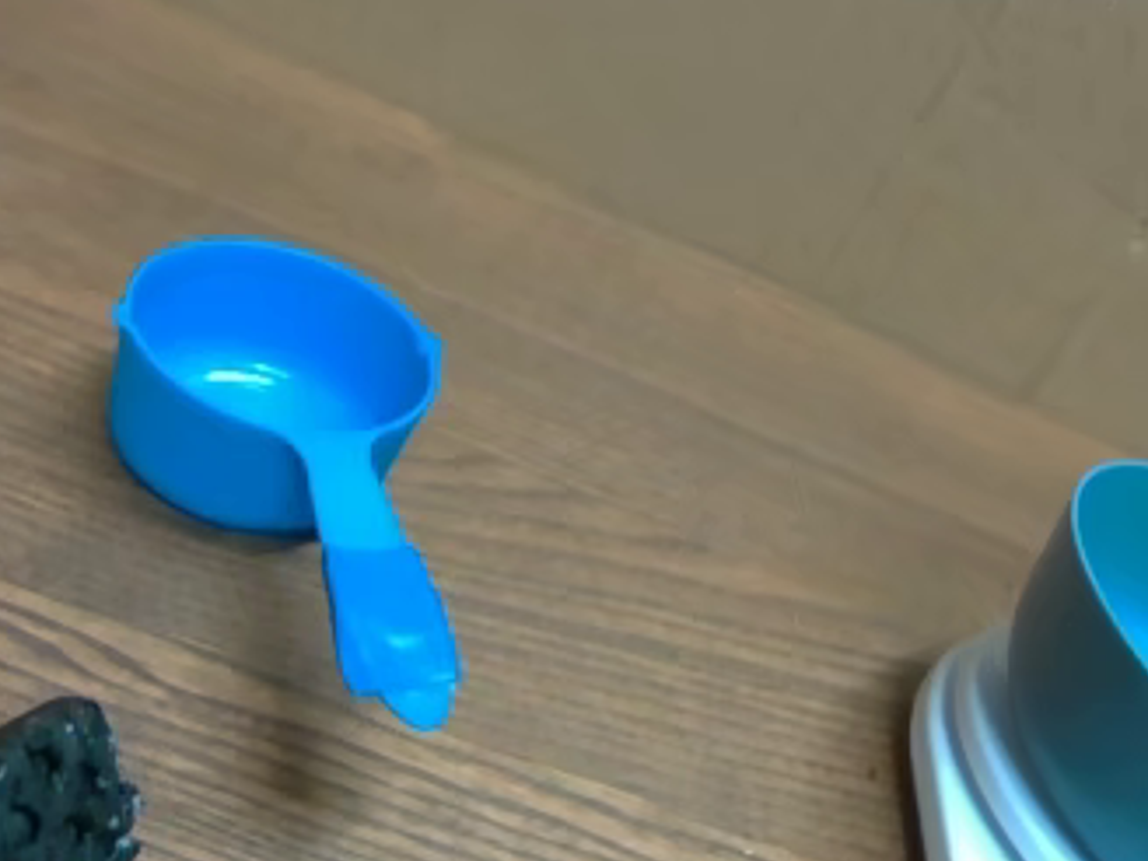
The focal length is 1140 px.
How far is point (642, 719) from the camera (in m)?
0.332
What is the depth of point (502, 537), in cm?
36.7
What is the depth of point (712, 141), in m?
0.607
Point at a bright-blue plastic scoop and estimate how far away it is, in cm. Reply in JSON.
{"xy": [278, 358], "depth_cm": 36.1}
